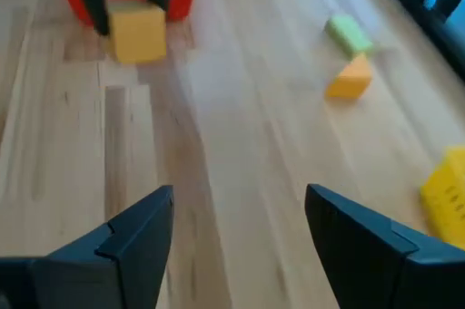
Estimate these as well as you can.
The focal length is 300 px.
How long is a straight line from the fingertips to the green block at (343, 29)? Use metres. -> About 0.339 metres.
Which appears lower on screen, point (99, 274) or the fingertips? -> Point (99, 274) is lower in the image.
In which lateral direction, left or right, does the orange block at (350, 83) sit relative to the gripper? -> The orange block at (350, 83)? right.
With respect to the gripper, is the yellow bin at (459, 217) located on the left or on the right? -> That's right.
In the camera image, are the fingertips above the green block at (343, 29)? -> No.
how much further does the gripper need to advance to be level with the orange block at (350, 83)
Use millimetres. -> Roughly 217 millimetres.
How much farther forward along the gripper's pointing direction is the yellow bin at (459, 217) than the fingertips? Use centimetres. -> About 10.5 centimetres.
